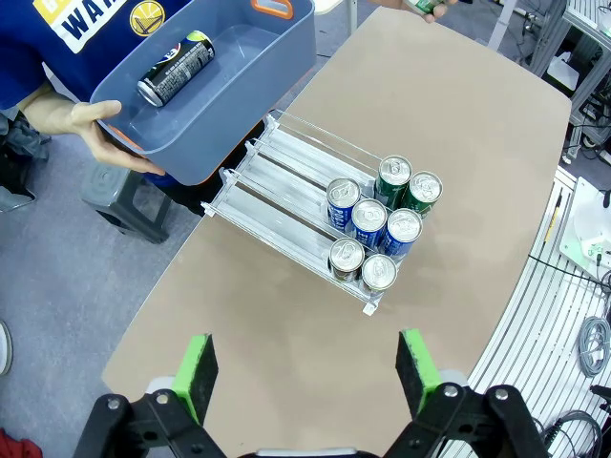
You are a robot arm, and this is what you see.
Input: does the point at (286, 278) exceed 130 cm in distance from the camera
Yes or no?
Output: no
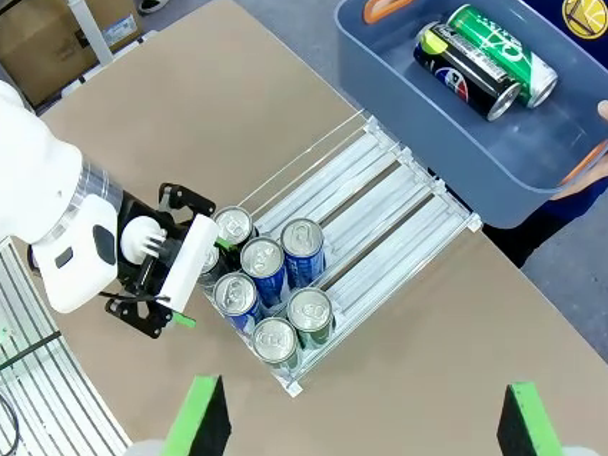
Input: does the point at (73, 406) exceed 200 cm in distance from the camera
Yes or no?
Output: no
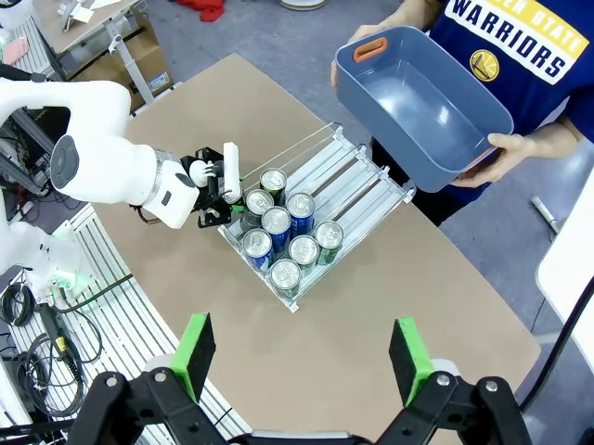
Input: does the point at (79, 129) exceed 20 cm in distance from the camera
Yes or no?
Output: yes
